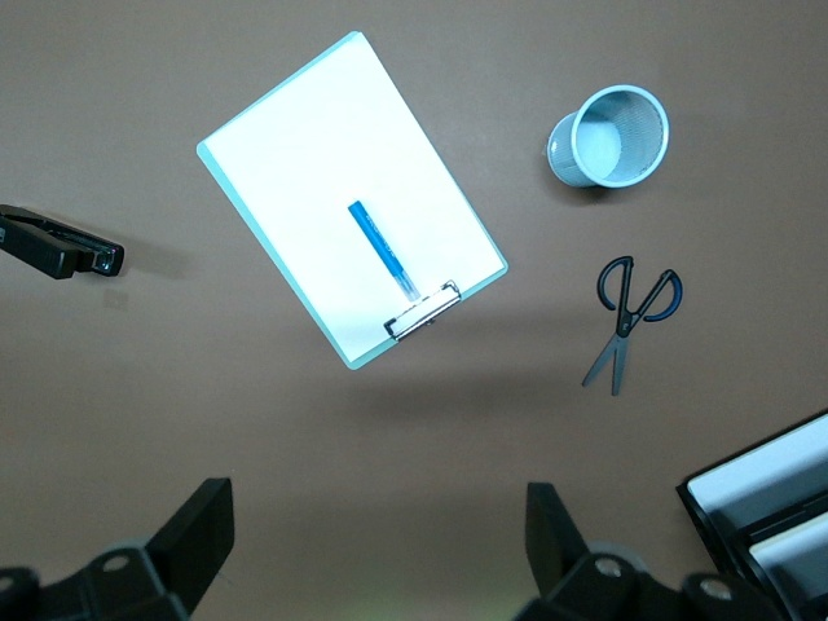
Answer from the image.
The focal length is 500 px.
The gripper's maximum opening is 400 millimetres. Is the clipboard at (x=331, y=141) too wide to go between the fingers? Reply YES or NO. NO
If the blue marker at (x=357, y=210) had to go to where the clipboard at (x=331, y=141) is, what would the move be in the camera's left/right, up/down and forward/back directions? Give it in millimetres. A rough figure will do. Left: 28 millimetres, then up: 75 millimetres, then back: 2 millimetres
